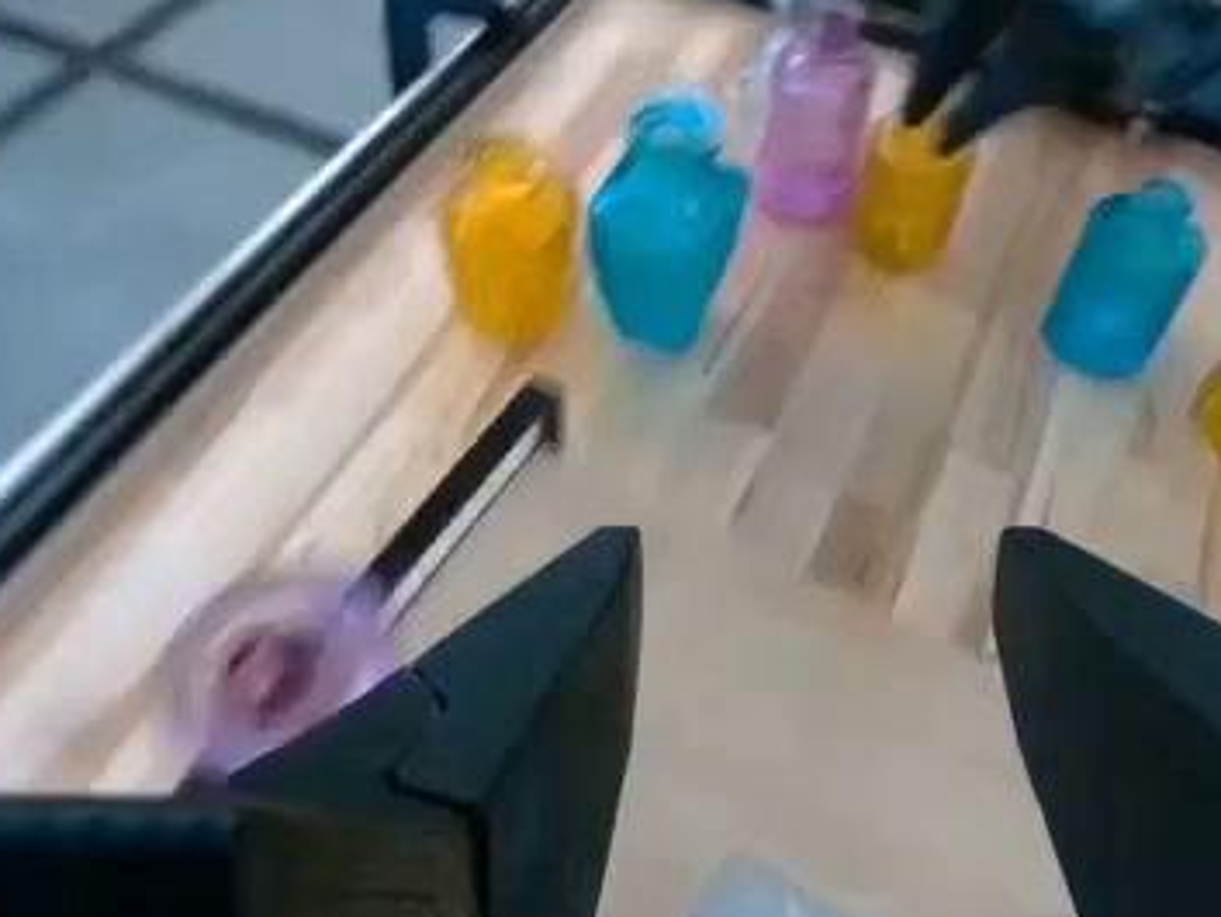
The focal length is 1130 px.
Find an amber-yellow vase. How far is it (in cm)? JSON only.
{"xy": [506, 212], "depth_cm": 54.5}
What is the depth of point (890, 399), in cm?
60.6
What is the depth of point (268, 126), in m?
2.05
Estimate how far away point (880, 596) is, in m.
0.52
